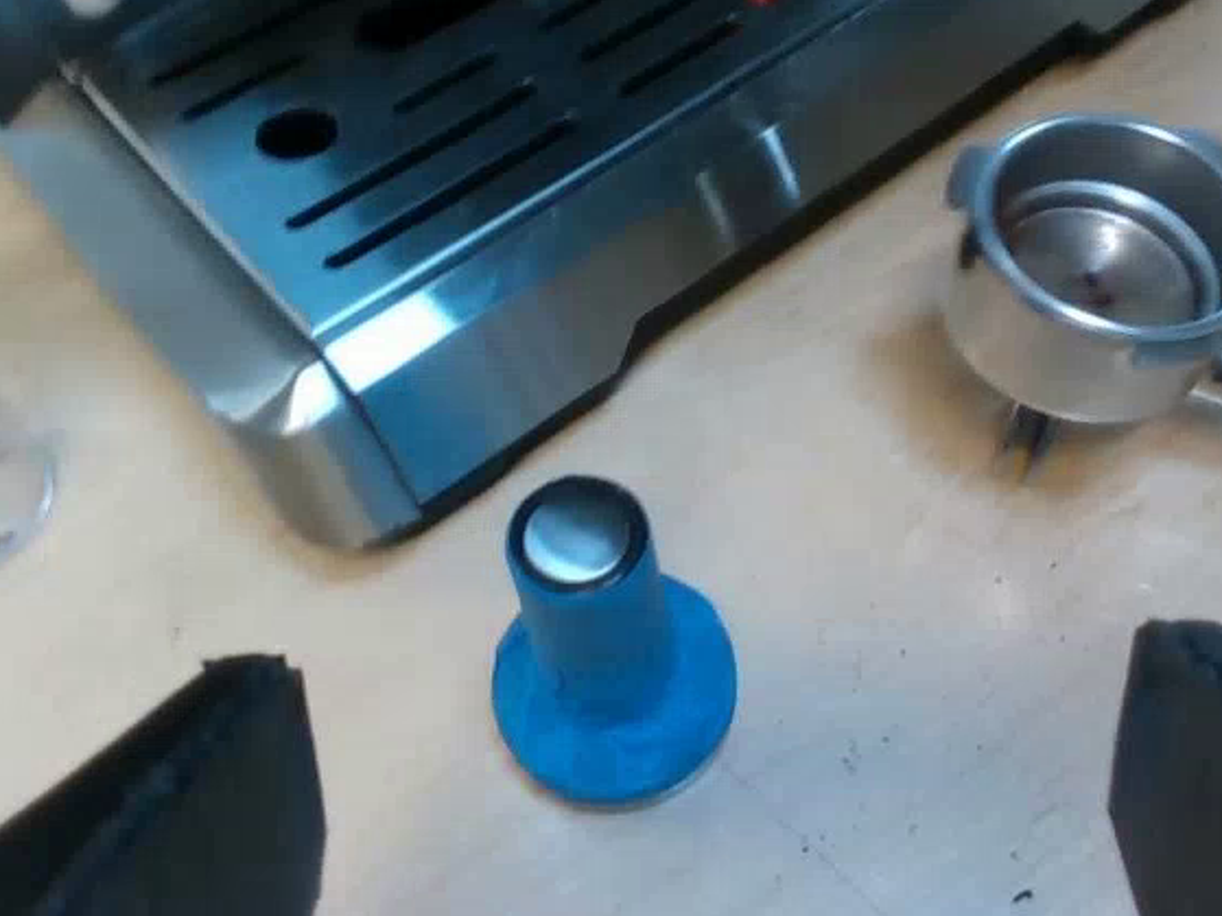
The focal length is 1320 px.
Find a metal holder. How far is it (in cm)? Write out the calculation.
Location: (1113, 261)
Edges: (1149, 124), (1153, 417)
Span in pixels = √((1153 - 1149)² + (417 - 124)²) = 293 px
True span ≈ 6.1 cm
Distance = focal length × true span / span in pixels = 1320 × 6.1 / 293 = 27.5 cm
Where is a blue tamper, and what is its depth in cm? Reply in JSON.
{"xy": [613, 691], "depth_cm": 24.5}
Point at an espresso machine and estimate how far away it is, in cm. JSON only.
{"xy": [401, 151], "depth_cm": 29.7}
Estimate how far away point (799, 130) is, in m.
0.309
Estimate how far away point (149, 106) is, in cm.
31.0
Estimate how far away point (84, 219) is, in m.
0.298
